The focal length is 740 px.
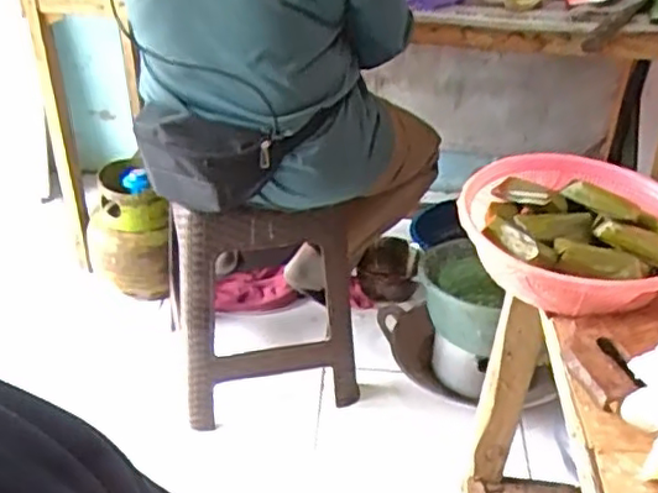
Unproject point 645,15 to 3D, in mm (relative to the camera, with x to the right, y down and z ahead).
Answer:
(568, -416, 1350)

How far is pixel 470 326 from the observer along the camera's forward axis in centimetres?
126.9

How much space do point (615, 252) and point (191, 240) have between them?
0.752 metres

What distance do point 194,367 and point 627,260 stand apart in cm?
85.9

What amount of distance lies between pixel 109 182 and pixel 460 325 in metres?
0.940

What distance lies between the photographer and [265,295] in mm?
1776

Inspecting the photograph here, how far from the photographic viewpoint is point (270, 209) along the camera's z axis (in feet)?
4.048

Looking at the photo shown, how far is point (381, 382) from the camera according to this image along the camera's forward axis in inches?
59.88

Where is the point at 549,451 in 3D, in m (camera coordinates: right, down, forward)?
(0.425, 0.395, 1.429)

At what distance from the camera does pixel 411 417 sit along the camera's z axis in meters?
1.469

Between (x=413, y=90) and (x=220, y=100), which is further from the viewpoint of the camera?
(x=413, y=90)

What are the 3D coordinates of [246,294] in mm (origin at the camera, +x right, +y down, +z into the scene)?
(-200, 117, 1793)

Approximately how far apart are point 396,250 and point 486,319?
0.561m

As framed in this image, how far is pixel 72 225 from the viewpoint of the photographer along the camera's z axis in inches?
86.50

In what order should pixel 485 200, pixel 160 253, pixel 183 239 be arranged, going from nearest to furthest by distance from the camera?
pixel 485 200 < pixel 183 239 < pixel 160 253

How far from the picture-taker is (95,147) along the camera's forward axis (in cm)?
238.6

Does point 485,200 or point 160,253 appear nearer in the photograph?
point 485,200

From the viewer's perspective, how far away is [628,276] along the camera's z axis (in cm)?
72.7

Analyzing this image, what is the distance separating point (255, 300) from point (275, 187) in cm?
64.2

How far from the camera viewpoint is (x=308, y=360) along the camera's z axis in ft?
4.700

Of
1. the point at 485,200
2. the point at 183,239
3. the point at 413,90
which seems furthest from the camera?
the point at 413,90

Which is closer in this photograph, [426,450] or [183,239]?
[183,239]

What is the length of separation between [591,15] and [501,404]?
0.741 meters
